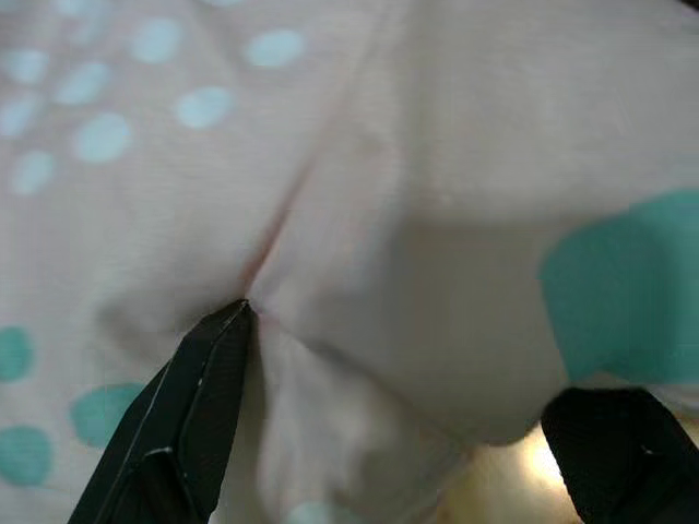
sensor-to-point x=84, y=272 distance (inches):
4.1
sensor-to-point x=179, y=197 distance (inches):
3.8
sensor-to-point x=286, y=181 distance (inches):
3.6
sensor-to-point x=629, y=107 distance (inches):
2.9
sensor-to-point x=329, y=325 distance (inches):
3.5
